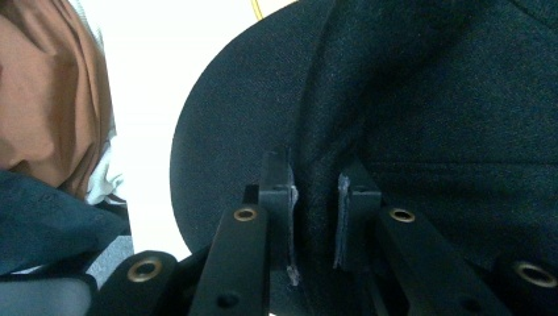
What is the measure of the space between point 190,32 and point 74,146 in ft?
0.72

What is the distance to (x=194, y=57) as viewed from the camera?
36.6 centimetres

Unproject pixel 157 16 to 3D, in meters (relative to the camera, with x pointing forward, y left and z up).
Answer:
(0.361, 0.154, 0.179)

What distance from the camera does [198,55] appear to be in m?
0.37

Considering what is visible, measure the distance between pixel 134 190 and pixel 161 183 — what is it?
0.116 ft

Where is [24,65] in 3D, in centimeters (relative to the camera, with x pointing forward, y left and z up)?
(34.0, 30.4, 11.1)

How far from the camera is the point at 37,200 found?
386mm

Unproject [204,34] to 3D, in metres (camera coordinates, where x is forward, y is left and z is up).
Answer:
(0.364, 0.094, 0.157)

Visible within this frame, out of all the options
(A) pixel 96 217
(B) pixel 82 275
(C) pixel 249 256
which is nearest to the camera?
(C) pixel 249 256

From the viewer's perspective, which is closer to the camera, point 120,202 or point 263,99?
point 263,99

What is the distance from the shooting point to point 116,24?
360 millimetres

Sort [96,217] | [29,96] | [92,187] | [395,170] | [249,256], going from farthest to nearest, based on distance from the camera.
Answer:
[96,217]
[92,187]
[29,96]
[395,170]
[249,256]

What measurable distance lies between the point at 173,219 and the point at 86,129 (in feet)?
0.56

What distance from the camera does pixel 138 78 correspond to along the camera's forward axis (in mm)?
364

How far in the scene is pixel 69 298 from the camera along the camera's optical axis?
0.37 meters

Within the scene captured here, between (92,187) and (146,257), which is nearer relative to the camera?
(146,257)

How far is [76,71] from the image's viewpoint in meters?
0.39

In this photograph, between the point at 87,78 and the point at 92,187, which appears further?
the point at 92,187

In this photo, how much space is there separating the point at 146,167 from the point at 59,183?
4.94 inches

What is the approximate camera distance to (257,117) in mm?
150

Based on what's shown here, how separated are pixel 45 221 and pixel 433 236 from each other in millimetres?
510

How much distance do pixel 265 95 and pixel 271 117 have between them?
1.2 centimetres

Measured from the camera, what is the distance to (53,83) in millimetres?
354
